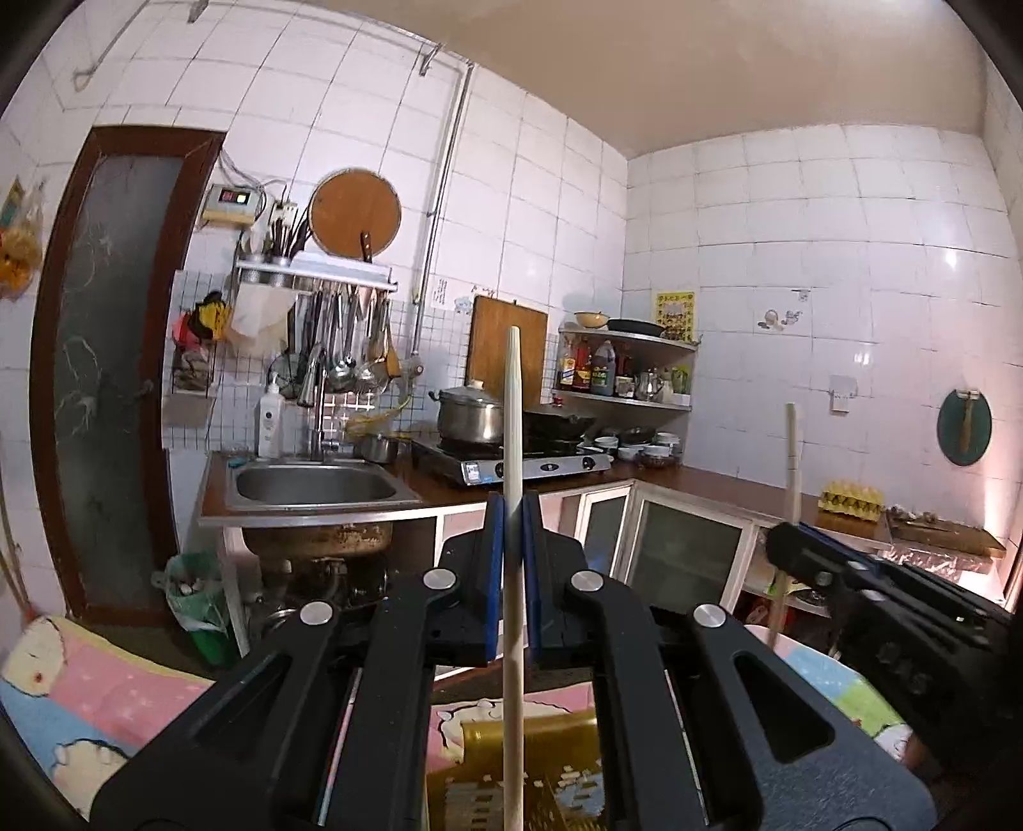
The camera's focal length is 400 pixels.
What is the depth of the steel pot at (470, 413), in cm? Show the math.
True size ~ 19.1 cm
Edge pixels: (462, 387), (476, 443)
Apparent size = sqrt((476 - 462)**2 + (443 - 387)**2) = 58 px
Depth = focal length * true size / apparent size = 400 * 19.1 / 58 = 131.7 cm
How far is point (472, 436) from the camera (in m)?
1.280
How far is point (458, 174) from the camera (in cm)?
153.3
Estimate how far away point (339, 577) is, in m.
1.168
